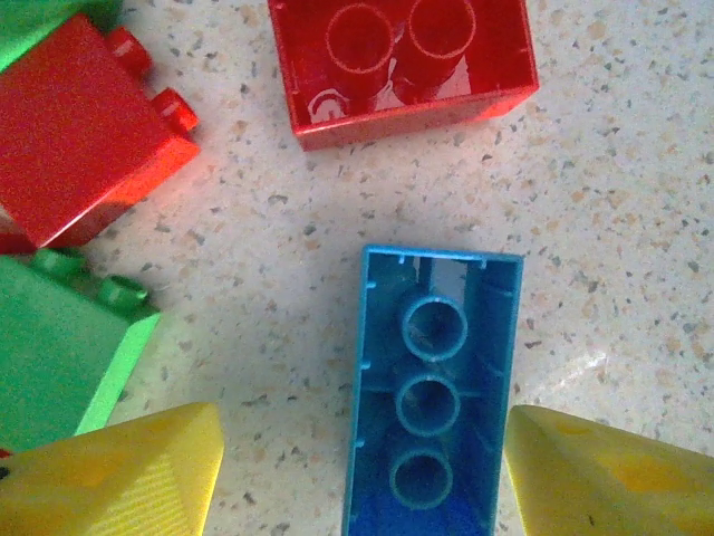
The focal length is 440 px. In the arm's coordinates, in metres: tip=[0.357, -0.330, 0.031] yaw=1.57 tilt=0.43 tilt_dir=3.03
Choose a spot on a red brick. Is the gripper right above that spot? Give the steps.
Red brick: at (402, 67)
Where the gripper would land: (361, 417)
Gap right in the image ≈ 0.009 m
Gap up in the image ≈ 0.079 m
Image right, in the arm's axes = (cos(yaw), sin(yaw)) = (cos(1.57), sin(1.57)) = (0.001, 1.000)
Image up, in the arm's axes = (-sin(yaw), cos(yaw)) = (-1.000, 0.001)
Move = gap right × image right + gap up × image up = 0.009 × (0.001, 1.000) + 0.079 × (-1.000, 0.001) = (-0.079, 0.009) m
Target = tip + move = (0.357, -0.330) + (-0.079, 0.009) = (0.278, -0.321) m
Length of the move = √((-0.079)² + 0.009²) = 0.080 m
Lined up (within 0.02 m)? 0.080 ≥ 0.02, so no
